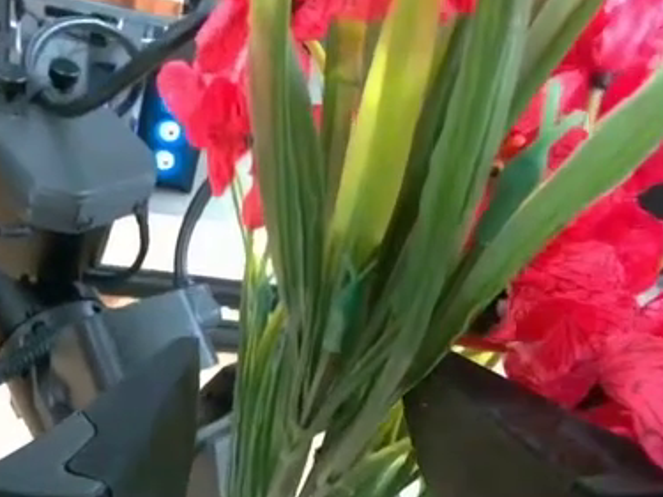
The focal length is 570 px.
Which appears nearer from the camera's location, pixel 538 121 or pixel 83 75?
pixel 538 121

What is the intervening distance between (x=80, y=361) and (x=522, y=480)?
7.08 inches

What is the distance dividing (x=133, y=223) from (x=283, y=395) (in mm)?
500

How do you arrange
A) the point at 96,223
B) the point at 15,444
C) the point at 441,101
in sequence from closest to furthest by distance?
the point at 441,101, the point at 96,223, the point at 15,444

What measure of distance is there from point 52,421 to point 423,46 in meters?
0.20

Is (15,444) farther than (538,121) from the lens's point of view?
Yes

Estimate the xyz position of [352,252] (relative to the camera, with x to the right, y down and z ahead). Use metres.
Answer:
(0.003, 0.001, 0.092)

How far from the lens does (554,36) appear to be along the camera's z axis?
0.269 ft

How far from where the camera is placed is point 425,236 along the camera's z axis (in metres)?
0.09

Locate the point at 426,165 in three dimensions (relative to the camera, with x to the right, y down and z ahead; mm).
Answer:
(14, -12, 88)

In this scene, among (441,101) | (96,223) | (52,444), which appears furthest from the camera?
(96,223)

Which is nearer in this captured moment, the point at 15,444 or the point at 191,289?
the point at 191,289

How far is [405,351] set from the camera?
94 mm

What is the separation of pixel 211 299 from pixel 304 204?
0.14 m

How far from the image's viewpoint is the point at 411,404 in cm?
10.0

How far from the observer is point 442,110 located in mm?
84

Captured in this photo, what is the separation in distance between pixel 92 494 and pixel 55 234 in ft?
0.59

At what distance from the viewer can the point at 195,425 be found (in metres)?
0.10

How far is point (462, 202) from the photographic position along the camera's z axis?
85 millimetres

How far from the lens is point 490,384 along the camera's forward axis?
3.33 inches

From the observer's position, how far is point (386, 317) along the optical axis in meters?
0.09

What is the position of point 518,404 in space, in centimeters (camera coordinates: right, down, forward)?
(2.4, 2.1, 7.8)

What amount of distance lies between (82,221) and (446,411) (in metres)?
0.16
